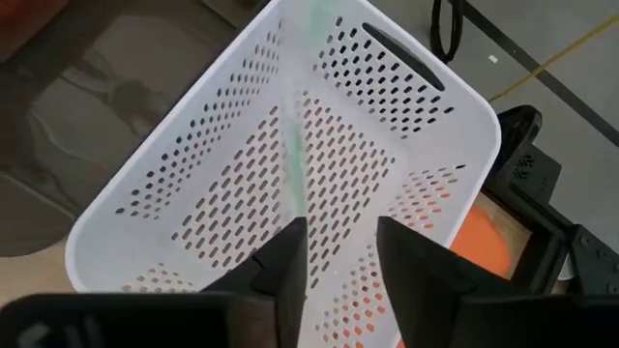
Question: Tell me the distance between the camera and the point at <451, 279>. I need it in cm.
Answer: The camera is 6.3 cm from the point at <451, 279>.

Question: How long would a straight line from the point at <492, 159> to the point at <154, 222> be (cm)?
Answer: I'd say 20.7 cm.

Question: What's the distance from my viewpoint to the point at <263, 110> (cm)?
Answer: I'd estimate 23.4 cm.

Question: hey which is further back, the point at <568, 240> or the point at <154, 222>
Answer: Farther: the point at <568, 240>

